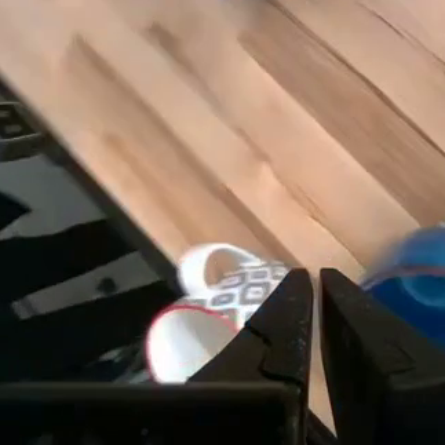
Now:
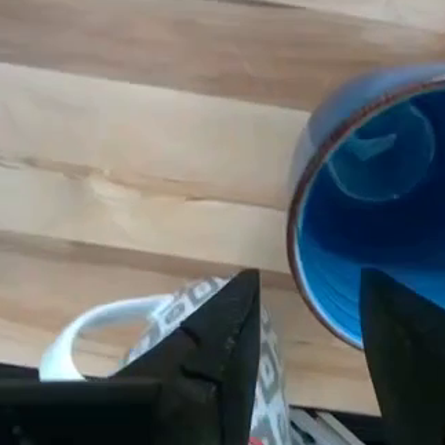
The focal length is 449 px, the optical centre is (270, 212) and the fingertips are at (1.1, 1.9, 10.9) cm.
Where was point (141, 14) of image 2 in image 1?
[365, 104]
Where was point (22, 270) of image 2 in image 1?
[186, 182]
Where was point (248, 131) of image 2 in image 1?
[372, 204]
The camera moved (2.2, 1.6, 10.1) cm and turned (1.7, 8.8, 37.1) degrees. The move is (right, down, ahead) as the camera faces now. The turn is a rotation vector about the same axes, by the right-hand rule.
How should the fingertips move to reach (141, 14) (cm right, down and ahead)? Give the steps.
In image 1: (365, 104)
Lens distortion: small
Corrected for the turn = (365, 104) rotated by (-1.7, -8.8, -37.1) degrees = (221, 105)
Disparity in y = 105 - 14 = 91 px
Pixels from centre = 105 - 212 = -107 px
Depth = (focal length * move down - pixels from centre * move ahead) / disparity = (449 * 1.6 - (-107) * 10.1) / 91 = (718.4 - (-1080.7)) / 91 = 1799.1 / 91 = 19.8 cm
Right of the camera = (x - centre x) * depth / focal length = (141 - 270) * 19.8 / 449 = -5.7 cm
Down from the camera = (y - centre y) * depth / focal length = (14 - 212) * 19.8 / 449 = -8.7 cm
Offset = (right, down, depth) - fingertips = (-5.7, -8.7, 19.8) - (1.1, 1.9, 10.9) = (-6.8, -10.6, 8.9) cm
Would closing now pinch that exact spot? no
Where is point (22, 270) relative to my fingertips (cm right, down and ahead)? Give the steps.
In image 1: (186, 182)
Lens distortion: small
Corrected for the turn = (186, 182) rotated by (-1.7, -8.8, -37.1) degrees = (120, 275)
Disparity in x = 120 - 22 = 98 px
Pixels from centre = 120 - 270 = -150 px
Depth = (focal length * move right - pixels from centre * move ahead) / disparity = (449 * 2.2 - (-150) * 10.1) / 98 = (987.8 - (-1515)) / 98 = 2502.8 / 98 = 25.5 cm
Right of the camera: about -14.2 cm
Down from the camera: about 3.3 cm
Offset = (right, down, depth) - fingertips = (-14.2, 3.3, 25.5) - (1.1, 1.9, 10.9) = (-15.3, 1.4, 14.6) cm
Would closing now pinch that exact spot? no
